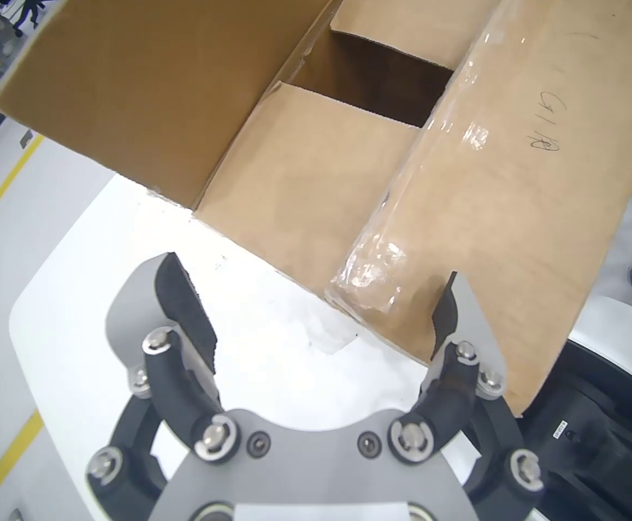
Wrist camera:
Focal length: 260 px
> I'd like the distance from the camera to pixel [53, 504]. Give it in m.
~1.019 m.
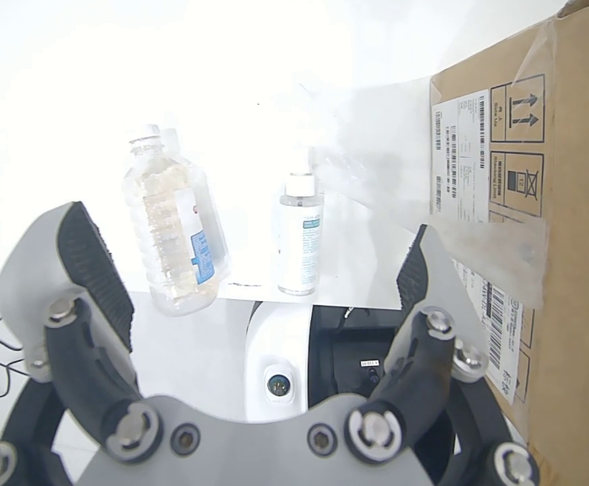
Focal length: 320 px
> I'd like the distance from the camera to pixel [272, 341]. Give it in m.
~0.709 m.
